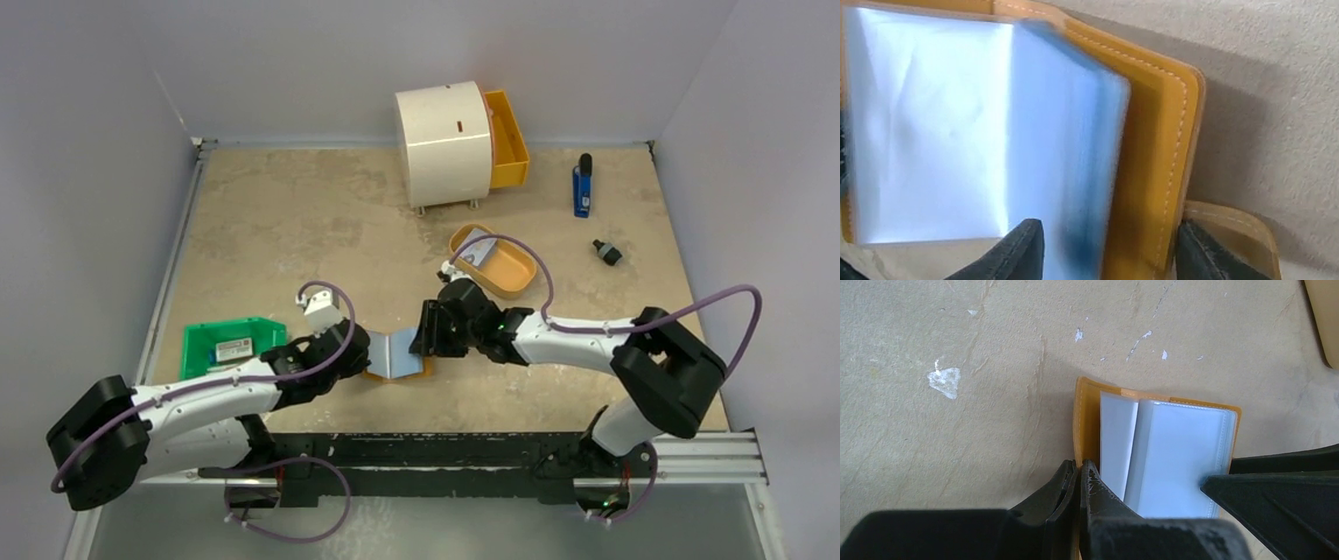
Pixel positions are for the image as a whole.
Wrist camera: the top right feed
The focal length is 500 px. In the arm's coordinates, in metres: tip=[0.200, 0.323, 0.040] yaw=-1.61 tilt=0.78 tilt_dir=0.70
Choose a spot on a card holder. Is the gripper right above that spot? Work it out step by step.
Card holder: pixel (1156, 123)
Where the gripper would land: (1108, 228)
Error right in the picture: about 0.015 m
Error up in the picture: about 0.034 m
Picture right, in the arm's axes = (cos(yaw), sin(yaw)) = (cos(-1.61), sin(-1.61)) = (-0.039, -0.999)
Picture up, in the arm's axes = (-sin(yaw), cos(yaw)) = (0.999, -0.039)
Move = error right * picture right + error up * picture up = 0.015 * (-0.039, -0.999) + 0.034 * (0.999, -0.039) = (0.033, -0.016) m
New position = tip + move = (0.200, 0.323) + (0.033, -0.016) = (0.233, 0.307) m
Length of the move = sqrt(0.033^2 + (-0.016)^2) = 0.037 m
Lined up (within 0.02 m)? 0.037 >= 0.02, so no
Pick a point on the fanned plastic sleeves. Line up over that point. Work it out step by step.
Fanned plastic sleeves: pixel (936, 136)
Where the gripper would land: (1108, 228)
Error right in the picture: about -0.070 m
Error up in the picture: about 0.019 m
Picture right, in the arm's axes = (cos(yaw), sin(yaw)) = (cos(-1.61), sin(-1.61)) = (-0.039, -0.999)
Picture up, in the arm's axes = (-sin(yaw), cos(yaw)) = (0.999, -0.039)
Move = error right * picture right + error up * picture up = -0.070 * (-0.039, -0.999) + 0.019 * (0.999, -0.039) = (0.022, 0.069) m
New position = tip + move = (0.200, 0.323) + (0.022, 0.069) = (0.222, 0.392) m
Length of the move = sqrt(0.022^2 + 0.069^2) = 0.072 m
Lined up before the move (within 0.02 m)? 0.072 >= 0.02, so no
